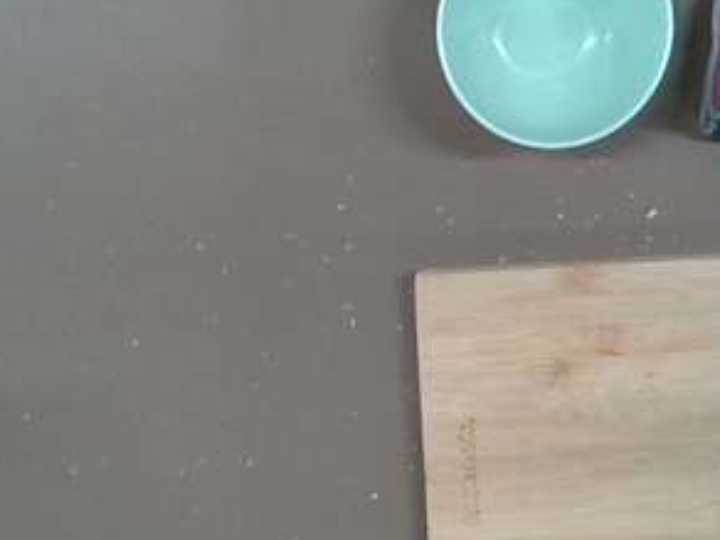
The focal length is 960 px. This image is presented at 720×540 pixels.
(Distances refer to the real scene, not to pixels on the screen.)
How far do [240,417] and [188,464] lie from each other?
0.045 meters

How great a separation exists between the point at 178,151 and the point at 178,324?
103 millimetres

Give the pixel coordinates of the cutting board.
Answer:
[642,427]

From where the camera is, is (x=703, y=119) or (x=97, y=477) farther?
(x=97, y=477)

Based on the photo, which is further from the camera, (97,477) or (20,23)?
(97,477)

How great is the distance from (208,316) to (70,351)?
0.087m

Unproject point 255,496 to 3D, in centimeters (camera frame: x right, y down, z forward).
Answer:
(-6.4, 14.0, 59.4)

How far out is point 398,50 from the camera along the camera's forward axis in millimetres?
539

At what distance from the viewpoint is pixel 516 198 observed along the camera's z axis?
0.550 meters

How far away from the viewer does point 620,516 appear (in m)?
0.567

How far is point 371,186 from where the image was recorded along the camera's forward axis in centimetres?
55.4

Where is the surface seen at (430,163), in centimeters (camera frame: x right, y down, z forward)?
(4.1, -6.1, 55.0)

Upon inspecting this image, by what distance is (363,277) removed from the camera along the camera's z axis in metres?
0.564

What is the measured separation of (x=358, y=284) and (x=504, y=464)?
0.137 m

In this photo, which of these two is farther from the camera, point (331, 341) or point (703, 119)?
point (331, 341)

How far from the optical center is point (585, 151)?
1.781 ft

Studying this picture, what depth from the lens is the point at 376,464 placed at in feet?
1.921

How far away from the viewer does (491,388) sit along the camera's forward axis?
0.557 meters
